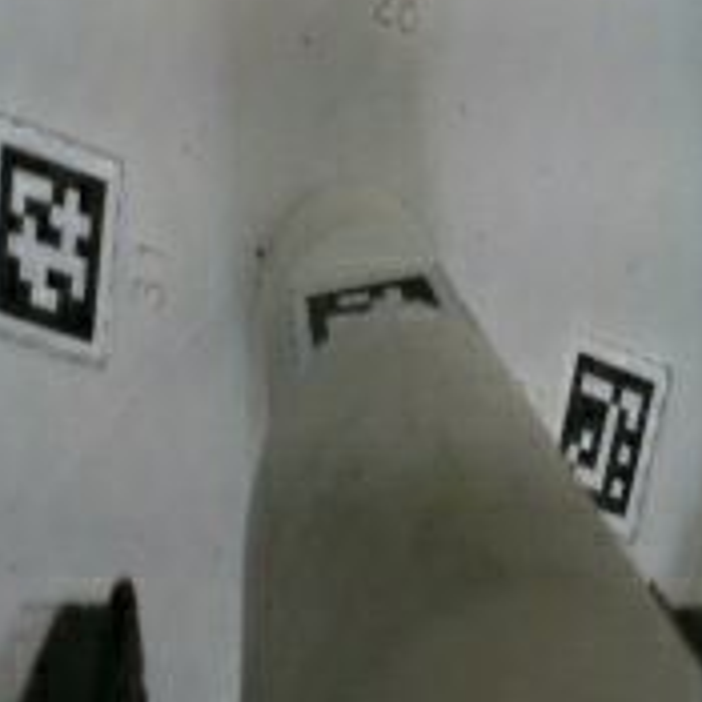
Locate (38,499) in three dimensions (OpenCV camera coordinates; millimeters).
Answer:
(-67, 18, 135)

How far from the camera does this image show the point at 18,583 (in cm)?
13.8

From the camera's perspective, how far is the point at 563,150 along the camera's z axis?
0.451ft

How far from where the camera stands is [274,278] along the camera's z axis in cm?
12.9

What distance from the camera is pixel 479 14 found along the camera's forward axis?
0.13m

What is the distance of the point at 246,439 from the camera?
139 mm

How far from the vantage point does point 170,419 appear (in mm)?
136

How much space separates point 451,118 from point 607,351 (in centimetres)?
4.9

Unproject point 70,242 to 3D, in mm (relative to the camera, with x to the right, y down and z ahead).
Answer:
(-57, -12, 127)

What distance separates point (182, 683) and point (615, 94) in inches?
4.79

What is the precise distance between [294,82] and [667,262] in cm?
8.7

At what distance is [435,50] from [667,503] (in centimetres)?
8.6

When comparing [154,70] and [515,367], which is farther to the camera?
[515,367]

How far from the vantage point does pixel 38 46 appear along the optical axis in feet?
0.39

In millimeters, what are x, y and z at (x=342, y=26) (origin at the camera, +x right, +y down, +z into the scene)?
(-2, -37, 126)

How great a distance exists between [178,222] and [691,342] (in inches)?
4.63

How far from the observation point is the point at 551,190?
0.455 ft

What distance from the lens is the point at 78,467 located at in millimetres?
135

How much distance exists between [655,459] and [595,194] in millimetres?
41
